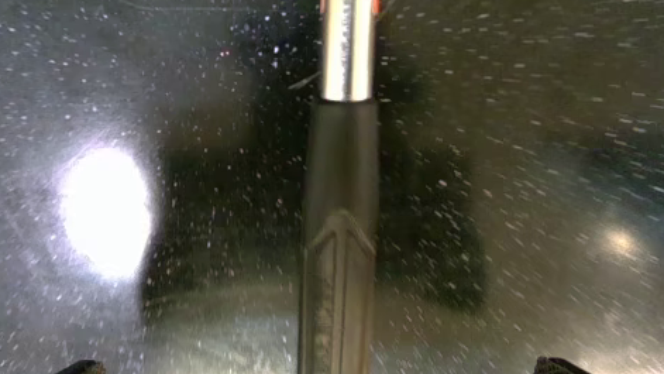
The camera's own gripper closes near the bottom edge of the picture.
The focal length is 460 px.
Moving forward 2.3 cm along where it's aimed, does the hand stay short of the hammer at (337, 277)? No.
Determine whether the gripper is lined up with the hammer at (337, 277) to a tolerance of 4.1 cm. Yes.
